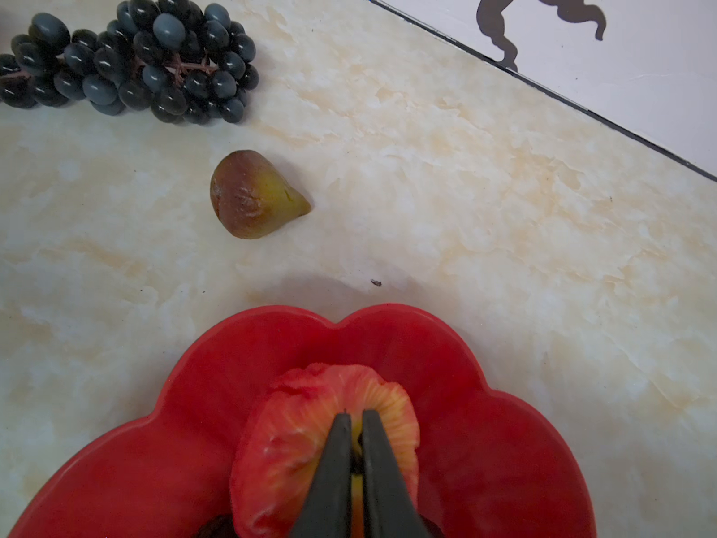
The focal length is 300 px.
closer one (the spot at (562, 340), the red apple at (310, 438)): the red apple at (310, 438)
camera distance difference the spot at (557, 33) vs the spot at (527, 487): 17.1 cm
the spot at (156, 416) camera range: 13.2 cm
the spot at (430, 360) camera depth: 17.1 cm
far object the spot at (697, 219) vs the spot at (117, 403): the spot at (697, 219)
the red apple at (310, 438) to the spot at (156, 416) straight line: 8.1 cm
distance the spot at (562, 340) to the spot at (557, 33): 32.1 cm
